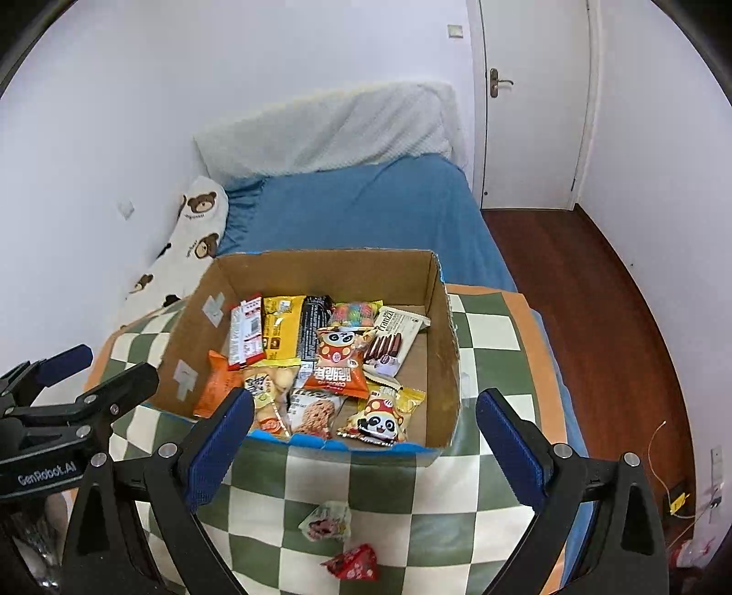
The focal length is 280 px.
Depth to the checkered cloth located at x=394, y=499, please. 277 mm
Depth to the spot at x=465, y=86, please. 1134 mm
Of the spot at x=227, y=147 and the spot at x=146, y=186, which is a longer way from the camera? the spot at x=227, y=147
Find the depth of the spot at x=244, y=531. 264 mm
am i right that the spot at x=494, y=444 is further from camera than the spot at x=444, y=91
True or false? false
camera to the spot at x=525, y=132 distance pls 1303 mm
